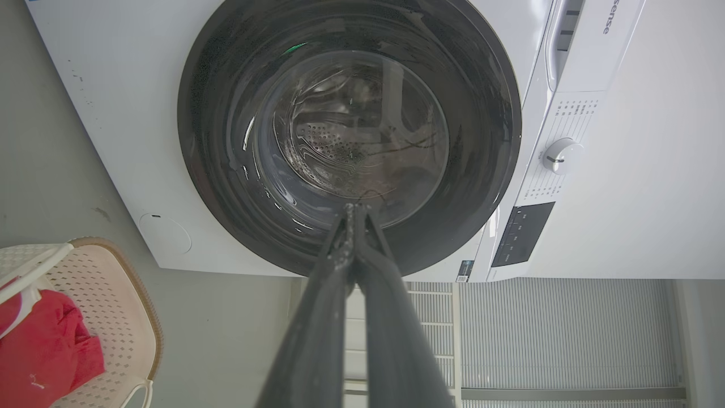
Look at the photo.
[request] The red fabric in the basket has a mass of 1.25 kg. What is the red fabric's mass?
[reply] 1.25 kg
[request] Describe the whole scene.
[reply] A white front-loading washing machine with a dark round door appears turned on its side in the view, with its control panel toward the right. A light-coloured basket holding red fabric sits at the lower left, and a white rack and a ridged surface are visible near the bottom. The dark jaws of a gripper reach up from the bottom edge toward the door.
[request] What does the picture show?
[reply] The picture shows a gripper in front of a white front-loading washing machine, with a laundry basket nearby.
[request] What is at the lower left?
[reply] It is a light-coloured laundry basket with red fabric in it.
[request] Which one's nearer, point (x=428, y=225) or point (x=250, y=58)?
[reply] point (x=250, y=58)
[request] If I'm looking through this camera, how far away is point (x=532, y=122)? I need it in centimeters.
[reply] about 42.4 cm
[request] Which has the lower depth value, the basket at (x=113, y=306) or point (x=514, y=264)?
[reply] the basket at (x=113, y=306)
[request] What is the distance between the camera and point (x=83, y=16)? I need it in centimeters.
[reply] about 38.4 cm
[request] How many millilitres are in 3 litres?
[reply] There are 3000 millilitres in 3 litres.
